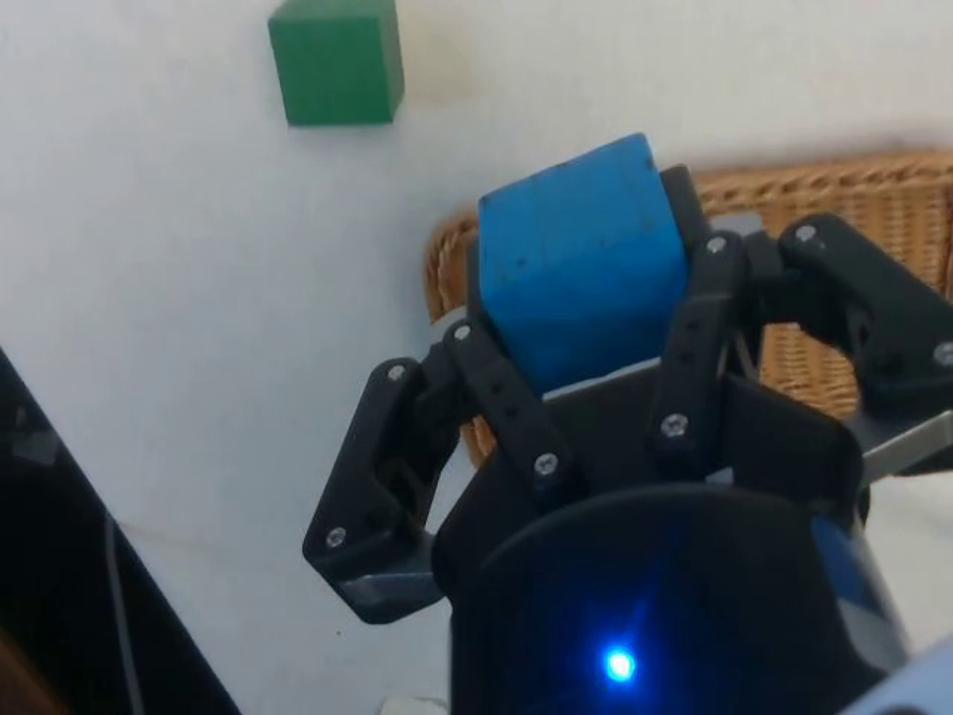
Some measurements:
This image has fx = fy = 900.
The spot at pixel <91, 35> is 0 millimetres above the work surface.
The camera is 454 millimetres above the work surface.
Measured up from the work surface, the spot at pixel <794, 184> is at 60 millimetres.
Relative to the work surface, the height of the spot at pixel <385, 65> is 48 millimetres.
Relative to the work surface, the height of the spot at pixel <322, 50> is 50 millimetres.
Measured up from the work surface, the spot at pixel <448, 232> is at 69 millimetres.
